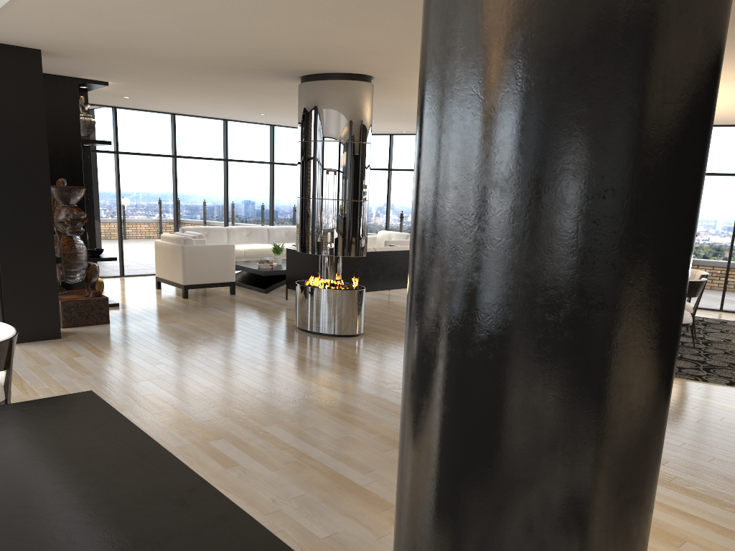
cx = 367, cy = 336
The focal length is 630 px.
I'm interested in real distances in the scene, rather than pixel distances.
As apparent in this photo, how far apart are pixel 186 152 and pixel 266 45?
630cm

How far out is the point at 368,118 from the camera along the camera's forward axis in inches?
258

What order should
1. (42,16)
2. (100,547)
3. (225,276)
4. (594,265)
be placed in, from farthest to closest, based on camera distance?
(225,276)
(42,16)
(594,265)
(100,547)

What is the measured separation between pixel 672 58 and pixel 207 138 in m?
10.6

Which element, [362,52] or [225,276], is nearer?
[362,52]

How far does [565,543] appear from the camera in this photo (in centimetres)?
198

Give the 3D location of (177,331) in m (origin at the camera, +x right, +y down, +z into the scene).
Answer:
(-2.09, -0.06, 6.98)

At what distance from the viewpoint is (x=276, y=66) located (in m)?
6.17

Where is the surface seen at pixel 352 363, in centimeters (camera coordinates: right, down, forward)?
(-14, 26, 598)

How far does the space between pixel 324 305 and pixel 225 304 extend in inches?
88.6

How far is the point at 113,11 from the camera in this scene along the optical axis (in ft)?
14.5

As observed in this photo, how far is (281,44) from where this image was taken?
17.1ft

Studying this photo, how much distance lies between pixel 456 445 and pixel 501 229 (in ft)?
2.24

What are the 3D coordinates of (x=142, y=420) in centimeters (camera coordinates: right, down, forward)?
(-154, 58, 434)

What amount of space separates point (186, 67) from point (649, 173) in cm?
585

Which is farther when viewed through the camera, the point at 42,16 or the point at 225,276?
the point at 225,276

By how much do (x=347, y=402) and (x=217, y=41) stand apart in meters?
3.13

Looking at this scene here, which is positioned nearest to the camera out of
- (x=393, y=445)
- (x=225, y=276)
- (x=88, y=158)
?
(x=393, y=445)

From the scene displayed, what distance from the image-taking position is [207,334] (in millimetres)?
6873

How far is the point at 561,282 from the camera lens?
180 cm

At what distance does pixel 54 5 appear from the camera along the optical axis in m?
4.31

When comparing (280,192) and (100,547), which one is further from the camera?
(280,192)

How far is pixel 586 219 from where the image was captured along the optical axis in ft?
5.76
